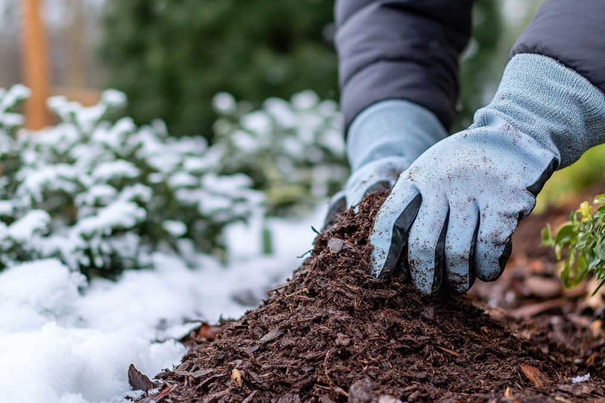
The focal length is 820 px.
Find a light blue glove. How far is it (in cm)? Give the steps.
Pixel: (491, 175)
Edges: (386, 276), (585, 81)
Apparent span = √((585 - 386)² + (276 - 81)²) = 279 px
Actual span ≈ 20.6 cm
Depth = focal length · actual span / apparent span = 820 · 20.6 / 279 = 60.5 cm
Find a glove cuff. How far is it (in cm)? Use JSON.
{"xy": [556, 106], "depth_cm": 61.1}
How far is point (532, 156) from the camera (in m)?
0.61
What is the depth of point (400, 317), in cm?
60.2
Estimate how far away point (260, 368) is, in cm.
57.6
